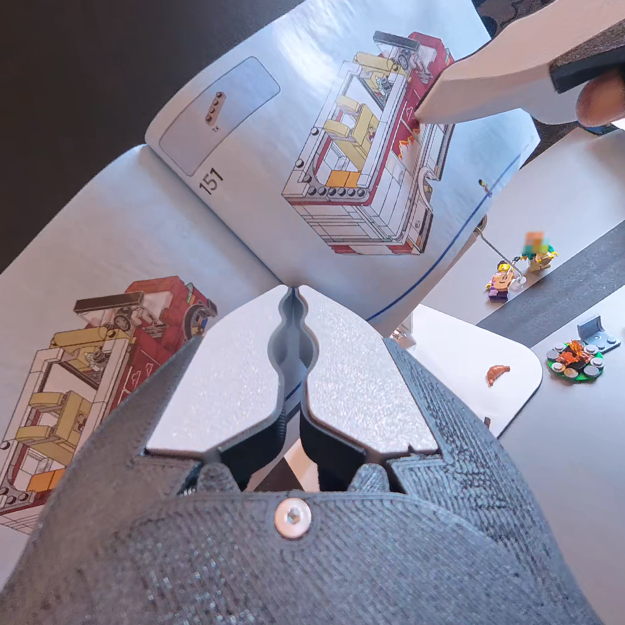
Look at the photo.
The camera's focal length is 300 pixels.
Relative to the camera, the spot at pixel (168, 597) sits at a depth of 4.1 cm.
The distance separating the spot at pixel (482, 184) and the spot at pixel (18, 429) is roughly 24.1 cm.
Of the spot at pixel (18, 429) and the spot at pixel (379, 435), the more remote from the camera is the spot at pixel (18, 429).
